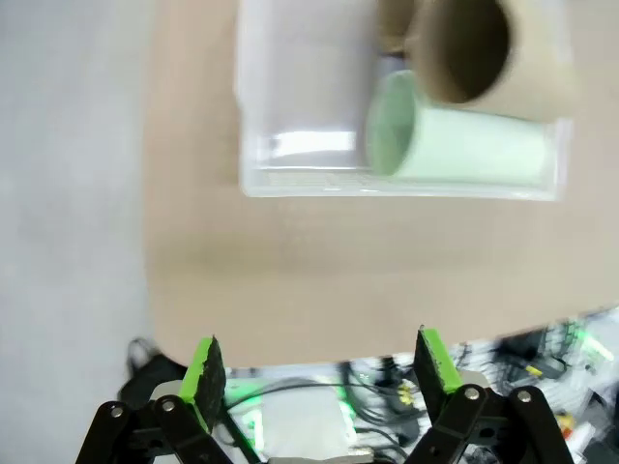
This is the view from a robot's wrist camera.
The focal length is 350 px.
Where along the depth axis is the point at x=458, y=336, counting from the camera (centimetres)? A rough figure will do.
39 centimetres
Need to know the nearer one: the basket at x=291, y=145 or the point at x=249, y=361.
the basket at x=291, y=145
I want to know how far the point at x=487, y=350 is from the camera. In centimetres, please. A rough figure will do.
59 centimetres
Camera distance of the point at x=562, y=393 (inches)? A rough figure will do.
28 inches
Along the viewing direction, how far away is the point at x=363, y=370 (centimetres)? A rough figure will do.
52 centimetres
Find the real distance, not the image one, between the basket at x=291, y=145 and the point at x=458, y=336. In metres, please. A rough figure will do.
0.30 metres
